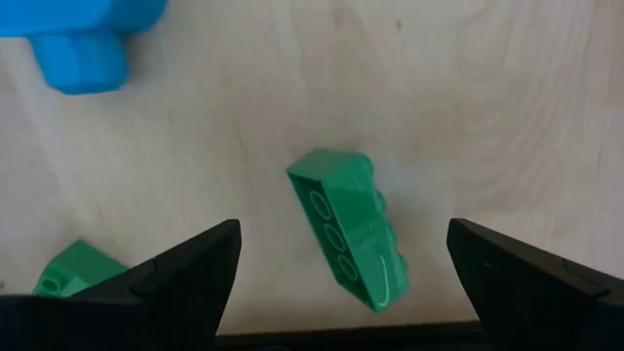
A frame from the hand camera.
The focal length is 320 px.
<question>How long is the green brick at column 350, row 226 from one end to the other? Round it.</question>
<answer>I make the green brick at column 350, row 226 about 7 cm.</answer>
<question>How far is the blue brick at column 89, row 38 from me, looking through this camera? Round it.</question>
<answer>10 cm, roughly.</answer>
